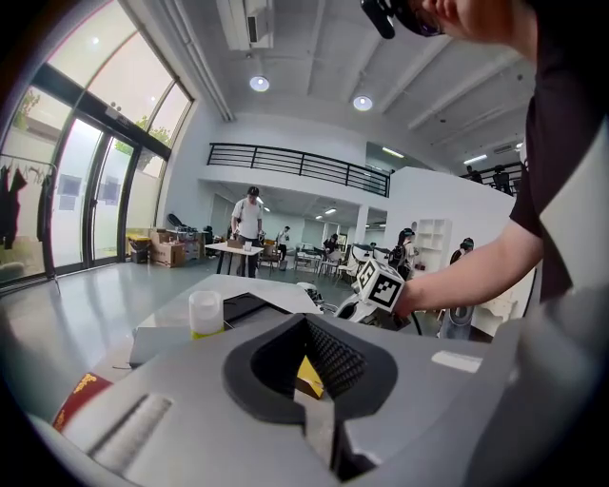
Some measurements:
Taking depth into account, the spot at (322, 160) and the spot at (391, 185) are 96 in apart.
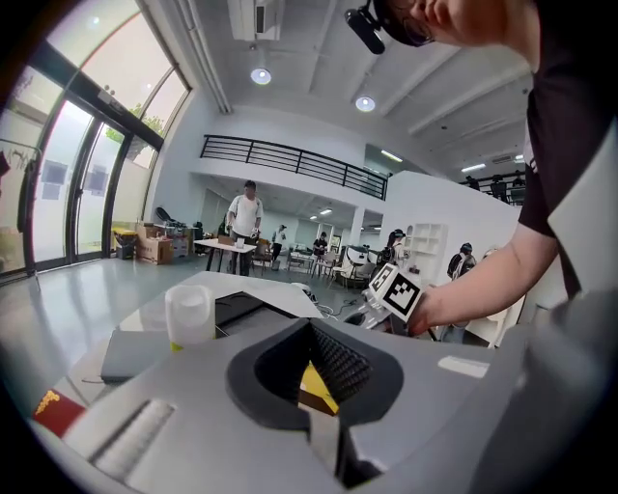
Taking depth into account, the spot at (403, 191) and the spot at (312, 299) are 151 in apart.
